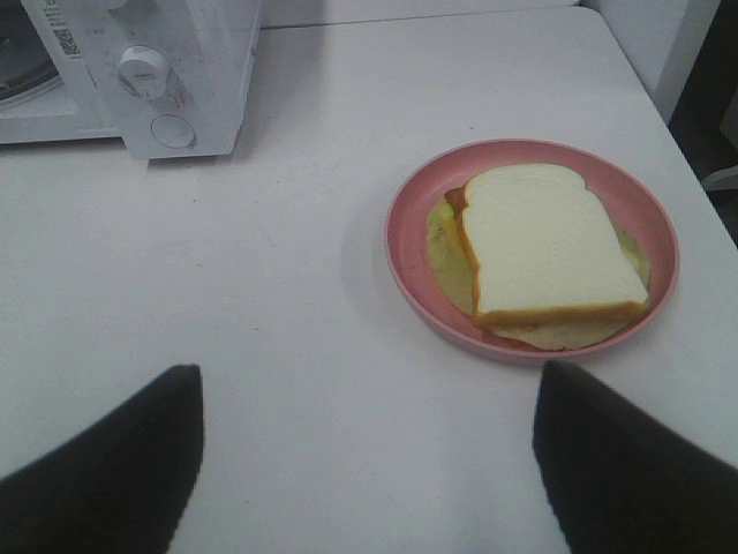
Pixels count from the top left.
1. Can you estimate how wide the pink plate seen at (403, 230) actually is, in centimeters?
20.2 centimeters
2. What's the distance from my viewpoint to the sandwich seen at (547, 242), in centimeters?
39.3 centimeters
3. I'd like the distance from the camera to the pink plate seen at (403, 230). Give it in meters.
0.453 meters
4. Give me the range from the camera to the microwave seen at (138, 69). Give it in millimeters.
436 millimeters
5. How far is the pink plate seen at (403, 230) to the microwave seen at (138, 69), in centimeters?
23.3 centimeters
